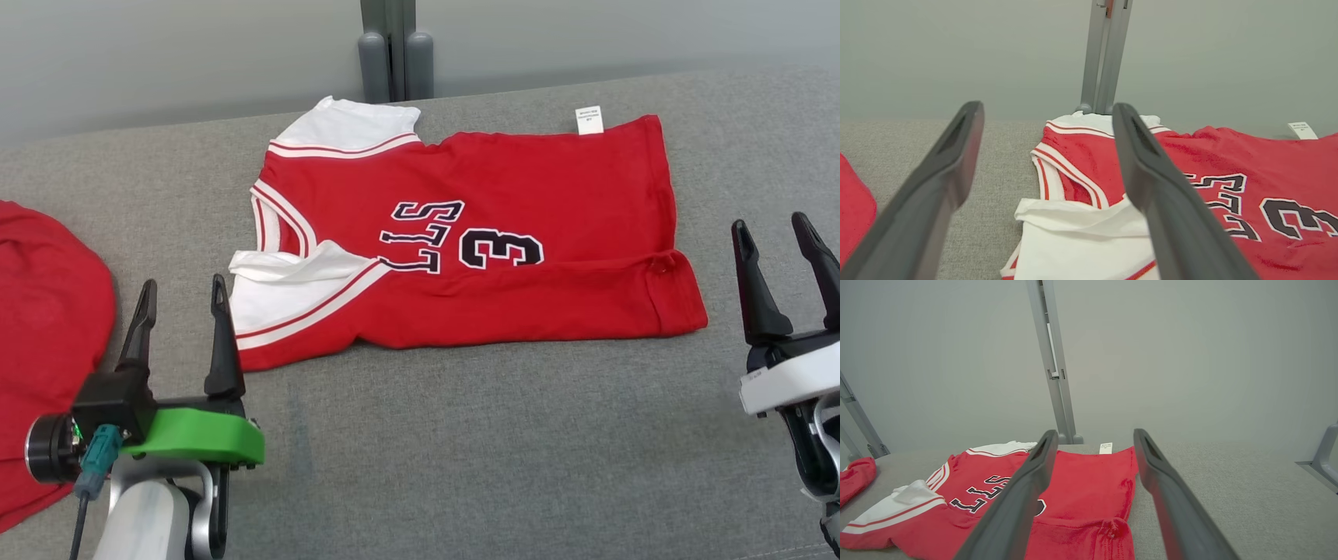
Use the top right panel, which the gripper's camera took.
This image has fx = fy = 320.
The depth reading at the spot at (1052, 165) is 13.2 inches.
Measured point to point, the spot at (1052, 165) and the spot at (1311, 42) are 29.2 inches apart.
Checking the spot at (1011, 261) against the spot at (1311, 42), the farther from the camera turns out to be the spot at (1311, 42).
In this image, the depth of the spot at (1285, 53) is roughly 30.7 inches.
